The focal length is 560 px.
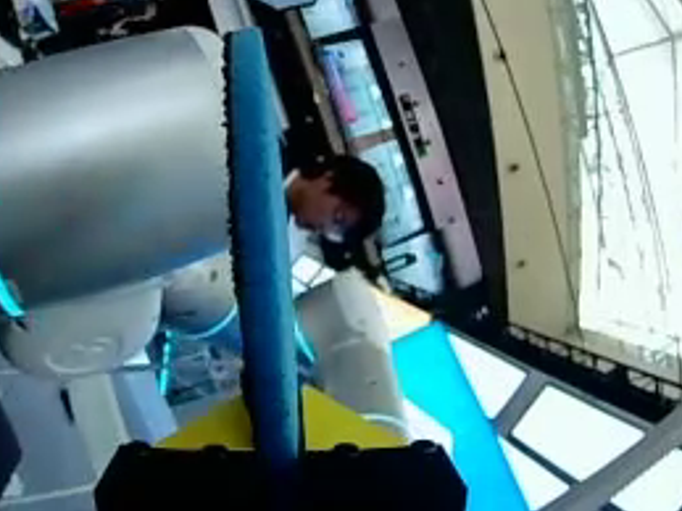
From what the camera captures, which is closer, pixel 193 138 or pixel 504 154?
pixel 193 138

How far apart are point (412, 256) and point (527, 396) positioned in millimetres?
3146

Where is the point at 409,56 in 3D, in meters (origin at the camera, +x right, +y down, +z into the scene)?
(0.835, -2.306, 6.219)

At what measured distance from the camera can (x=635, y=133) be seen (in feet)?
16.111

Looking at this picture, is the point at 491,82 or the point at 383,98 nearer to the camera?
the point at 491,82

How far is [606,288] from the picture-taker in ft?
18.254

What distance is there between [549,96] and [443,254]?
2278mm

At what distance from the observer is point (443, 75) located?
6.038 m

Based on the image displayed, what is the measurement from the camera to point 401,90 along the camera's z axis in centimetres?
626.5

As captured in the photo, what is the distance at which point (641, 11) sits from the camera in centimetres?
437.7

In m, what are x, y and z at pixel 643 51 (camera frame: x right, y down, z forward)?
(2.967, -1.829, 4.533)

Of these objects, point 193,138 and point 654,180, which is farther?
point 654,180

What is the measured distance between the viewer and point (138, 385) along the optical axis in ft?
6.875

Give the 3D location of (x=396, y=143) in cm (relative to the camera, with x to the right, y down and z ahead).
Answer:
(66.5, -131.3, 650.3)

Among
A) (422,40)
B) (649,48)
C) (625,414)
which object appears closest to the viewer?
(625,414)

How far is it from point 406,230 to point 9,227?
6.647 meters

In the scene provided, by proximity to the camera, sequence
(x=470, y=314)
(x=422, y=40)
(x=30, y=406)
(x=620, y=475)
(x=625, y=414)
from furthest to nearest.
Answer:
1. (x=470, y=314)
2. (x=422, y=40)
3. (x=625, y=414)
4. (x=620, y=475)
5. (x=30, y=406)

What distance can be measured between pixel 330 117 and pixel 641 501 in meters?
5.236

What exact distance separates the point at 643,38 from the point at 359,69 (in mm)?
3282

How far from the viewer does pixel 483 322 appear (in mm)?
6566

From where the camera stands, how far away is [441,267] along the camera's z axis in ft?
22.133

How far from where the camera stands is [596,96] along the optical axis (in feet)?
16.647

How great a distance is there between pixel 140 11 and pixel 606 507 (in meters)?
6.158
